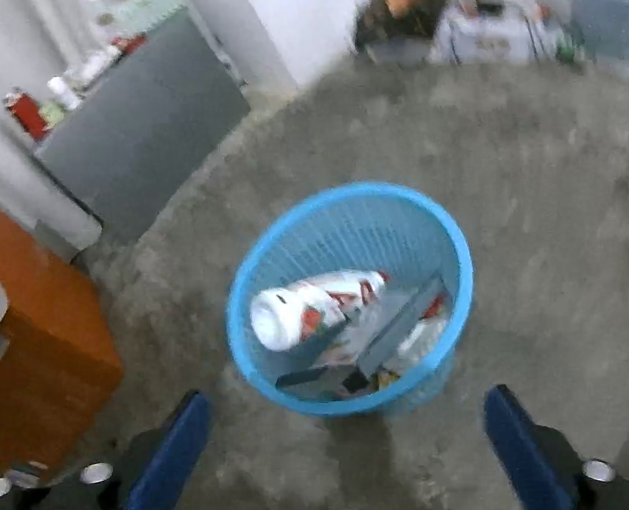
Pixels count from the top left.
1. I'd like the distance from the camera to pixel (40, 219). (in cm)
roughly 100.2 cm
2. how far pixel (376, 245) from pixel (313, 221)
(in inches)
roughly 3.2 in
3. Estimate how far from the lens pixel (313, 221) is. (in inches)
roughly 18.2 in
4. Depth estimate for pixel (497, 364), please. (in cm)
roughly 45.4 cm
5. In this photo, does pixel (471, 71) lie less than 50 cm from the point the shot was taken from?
no
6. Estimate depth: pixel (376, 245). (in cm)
roughly 47.1 cm
